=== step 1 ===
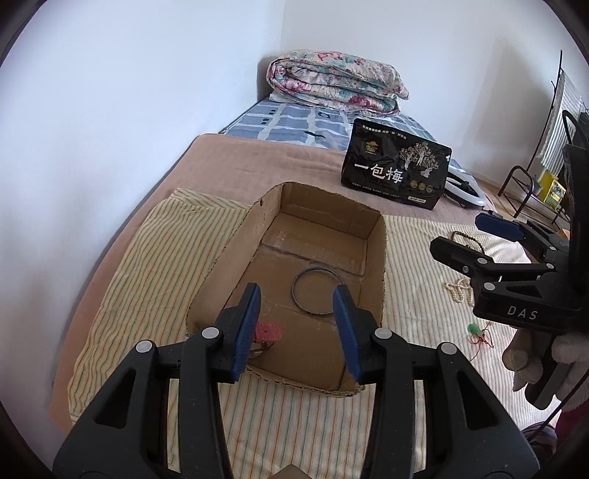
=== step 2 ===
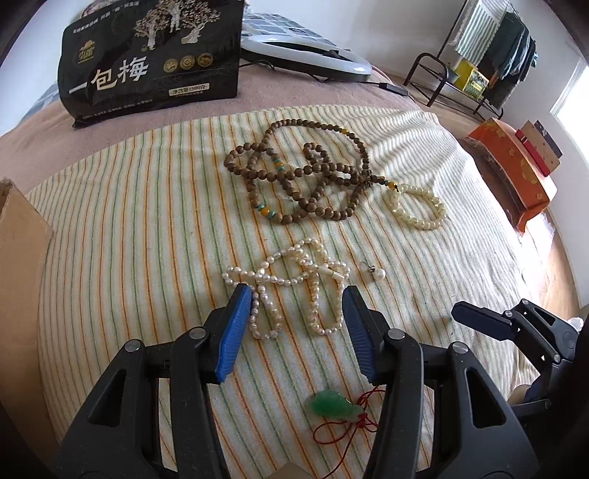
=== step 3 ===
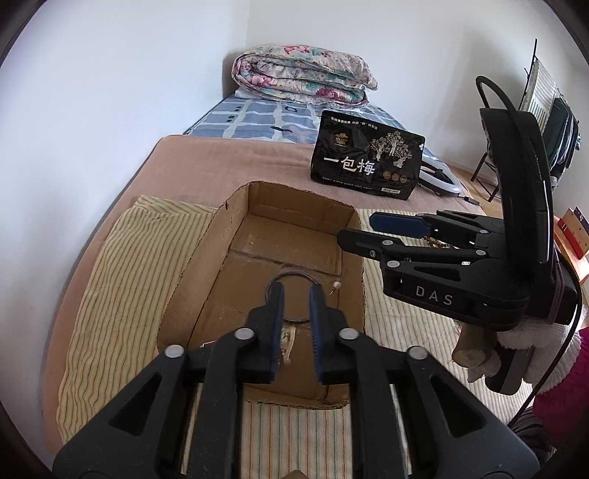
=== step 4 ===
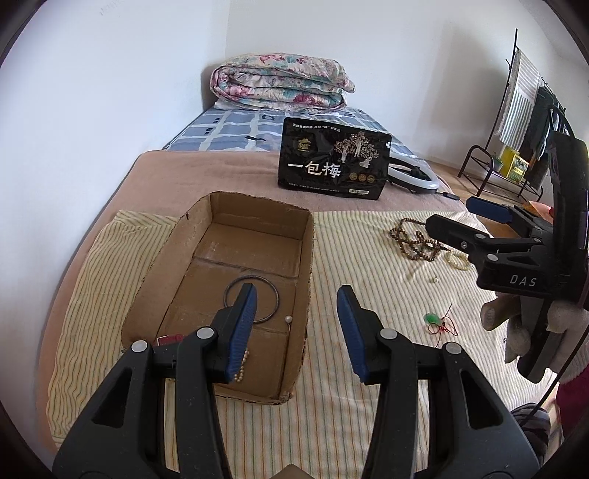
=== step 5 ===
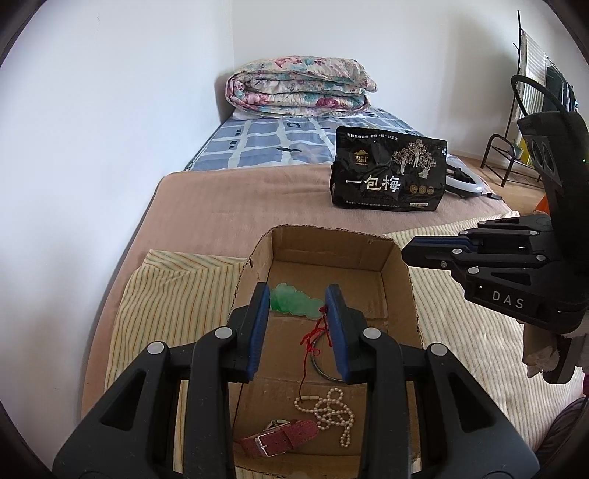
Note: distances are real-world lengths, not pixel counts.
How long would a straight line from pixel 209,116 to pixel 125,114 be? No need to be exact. The estimated distance from pixel 125,114 to pixel 209,116 is 58 cm.
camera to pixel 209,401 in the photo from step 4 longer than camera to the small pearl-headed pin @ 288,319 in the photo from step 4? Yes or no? no
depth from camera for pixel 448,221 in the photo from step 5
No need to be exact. Pixel 448,221 in the photo from step 5 sits 40 cm from the camera.
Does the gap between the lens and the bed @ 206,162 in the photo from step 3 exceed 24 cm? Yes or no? yes
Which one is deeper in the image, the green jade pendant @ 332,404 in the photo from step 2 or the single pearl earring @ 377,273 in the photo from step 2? Of the single pearl earring @ 377,273 in the photo from step 2 and the green jade pendant @ 332,404 in the photo from step 2, the one farther from the camera is the single pearl earring.
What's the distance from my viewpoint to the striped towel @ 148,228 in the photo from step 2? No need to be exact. In camera coordinates, the striped towel @ 148,228 in the photo from step 2 has a depth of 13 cm.
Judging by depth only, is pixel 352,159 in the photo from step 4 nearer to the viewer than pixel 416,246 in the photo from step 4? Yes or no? no
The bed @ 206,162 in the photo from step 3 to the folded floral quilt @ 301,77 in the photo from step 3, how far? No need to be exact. The Euclidean distance from the bed @ 206,162 in the photo from step 3 to the folded floral quilt @ 301,77 in the photo from step 3 measures 81 cm.
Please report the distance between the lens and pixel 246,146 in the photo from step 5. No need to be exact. Relative to the camera, pixel 246,146 in the photo from step 5 sits at a depth of 71 cm.
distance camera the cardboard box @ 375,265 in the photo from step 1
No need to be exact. Measured from the camera, the cardboard box @ 375,265 in the photo from step 1 is 28 cm away.
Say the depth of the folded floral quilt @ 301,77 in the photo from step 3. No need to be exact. The picture puts the folded floral quilt @ 301,77 in the photo from step 3 at a depth of 94 cm.
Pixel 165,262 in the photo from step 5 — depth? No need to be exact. Relative to the camera, pixel 165,262 in the photo from step 5 sits at a depth of 30 cm.
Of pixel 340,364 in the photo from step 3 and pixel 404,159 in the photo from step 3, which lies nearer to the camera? The nearer to the camera, of pixel 340,364 in the photo from step 3 and pixel 404,159 in the photo from step 3, is pixel 340,364 in the photo from step 3.
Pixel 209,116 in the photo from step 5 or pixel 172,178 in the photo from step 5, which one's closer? Comparing pixel 172,178 in the photo from step 5 with pixel 209,116 in the photo from step 5, the nearer to the camera is pixel 172,178 in the photo from step 5.
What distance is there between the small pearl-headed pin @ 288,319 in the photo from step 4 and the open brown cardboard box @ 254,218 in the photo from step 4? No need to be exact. The small pearl-headed pin @ 288,319 in the photo from step 4 and the open brown cardboard box @ 254,218 in the photo from step 4 sit about 16 cm from each other.
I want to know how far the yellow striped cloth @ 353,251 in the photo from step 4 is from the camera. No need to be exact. Looking through the camera, the yellow striped cloth @ 353,251 in the photo from step 4 is about 37 cm away.
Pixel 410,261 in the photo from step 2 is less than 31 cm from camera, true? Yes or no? yes
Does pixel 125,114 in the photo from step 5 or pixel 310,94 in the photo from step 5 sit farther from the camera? When pixel 125,114 in the photo from step 5 and pixel 310,94 in the photo from step 5 are compared by camera distance, the farther is pixel 310,94 in the photo from step 5.
